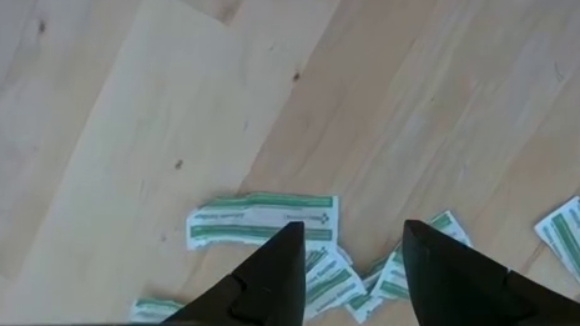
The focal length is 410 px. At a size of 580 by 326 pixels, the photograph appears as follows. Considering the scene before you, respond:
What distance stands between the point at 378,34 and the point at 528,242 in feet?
0.537

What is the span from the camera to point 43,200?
9.54 inches

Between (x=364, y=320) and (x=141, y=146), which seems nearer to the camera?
(x=141, y=146)

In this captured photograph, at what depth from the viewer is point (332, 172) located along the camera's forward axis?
240 millimetres

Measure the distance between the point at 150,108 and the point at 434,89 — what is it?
0.532ft

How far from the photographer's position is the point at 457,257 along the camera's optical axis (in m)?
0.078

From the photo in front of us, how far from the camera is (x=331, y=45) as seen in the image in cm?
22.3

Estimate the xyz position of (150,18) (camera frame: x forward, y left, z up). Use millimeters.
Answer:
(220, 74, 77)

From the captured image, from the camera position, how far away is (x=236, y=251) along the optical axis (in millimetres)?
249

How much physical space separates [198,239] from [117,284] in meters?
0.062

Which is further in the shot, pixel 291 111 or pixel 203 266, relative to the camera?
pixel 203 266

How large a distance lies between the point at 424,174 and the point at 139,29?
7.14 inches

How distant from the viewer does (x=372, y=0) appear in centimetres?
21.8

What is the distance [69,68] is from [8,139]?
0.179 ft

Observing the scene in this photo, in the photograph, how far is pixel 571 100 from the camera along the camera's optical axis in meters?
0.230

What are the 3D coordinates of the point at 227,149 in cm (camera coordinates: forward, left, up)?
(23.6, 3.6, 0.8)

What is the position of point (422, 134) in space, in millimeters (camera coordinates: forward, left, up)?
(235, -78, 17)

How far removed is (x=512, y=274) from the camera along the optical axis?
0.070 meters

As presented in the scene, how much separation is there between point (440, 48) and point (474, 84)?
0.029m

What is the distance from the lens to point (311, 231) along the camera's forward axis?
9.48 inches
